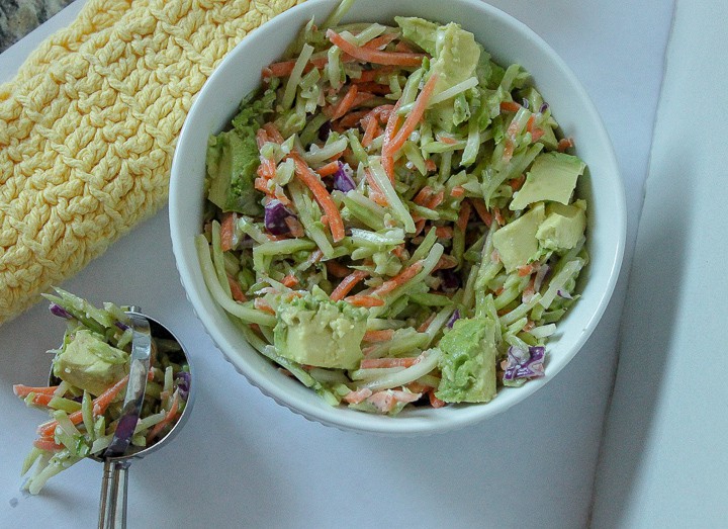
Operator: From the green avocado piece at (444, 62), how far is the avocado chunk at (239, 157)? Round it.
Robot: About 3 inches.
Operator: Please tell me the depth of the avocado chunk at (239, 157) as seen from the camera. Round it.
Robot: About 16 inches.
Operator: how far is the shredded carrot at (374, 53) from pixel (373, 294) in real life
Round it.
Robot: About 3 inches.
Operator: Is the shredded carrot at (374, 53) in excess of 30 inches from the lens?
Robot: Nope.
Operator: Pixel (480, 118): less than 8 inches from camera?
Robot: Nope.
